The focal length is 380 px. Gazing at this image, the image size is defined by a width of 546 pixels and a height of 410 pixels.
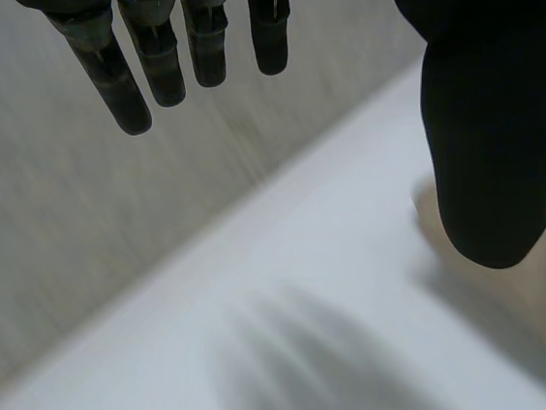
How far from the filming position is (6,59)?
500 millimetres

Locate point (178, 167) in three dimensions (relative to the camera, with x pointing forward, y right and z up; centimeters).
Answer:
(61.0, -15.0, 6.0)

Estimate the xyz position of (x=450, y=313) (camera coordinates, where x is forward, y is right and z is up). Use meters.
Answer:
(0.232, 0.110, -0.067)

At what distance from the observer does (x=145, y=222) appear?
23.50 inches

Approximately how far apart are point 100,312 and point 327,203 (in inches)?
15.49

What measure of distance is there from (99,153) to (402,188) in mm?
428

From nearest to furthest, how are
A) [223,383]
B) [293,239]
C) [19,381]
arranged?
[223,383] < [293,239] < [19,381]

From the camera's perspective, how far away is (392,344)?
9.07 inches

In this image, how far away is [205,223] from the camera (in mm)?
639

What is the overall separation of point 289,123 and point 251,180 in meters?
0.126

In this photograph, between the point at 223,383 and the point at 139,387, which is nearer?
the point at 223,383

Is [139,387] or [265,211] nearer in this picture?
[139,387]

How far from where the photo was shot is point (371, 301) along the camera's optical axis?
268mm

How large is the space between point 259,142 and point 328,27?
253 millimetres

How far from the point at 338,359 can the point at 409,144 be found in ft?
0.977

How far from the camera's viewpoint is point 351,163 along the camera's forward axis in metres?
0.506

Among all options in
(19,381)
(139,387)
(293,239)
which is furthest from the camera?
(19,381)

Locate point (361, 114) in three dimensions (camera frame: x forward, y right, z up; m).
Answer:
(0.687, 0.161, 0.163)

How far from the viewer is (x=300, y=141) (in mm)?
698

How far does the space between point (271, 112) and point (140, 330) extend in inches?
16.13

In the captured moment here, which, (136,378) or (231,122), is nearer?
(136,378)

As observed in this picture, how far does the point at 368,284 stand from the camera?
0.285 meters

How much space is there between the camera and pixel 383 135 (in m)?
0.526
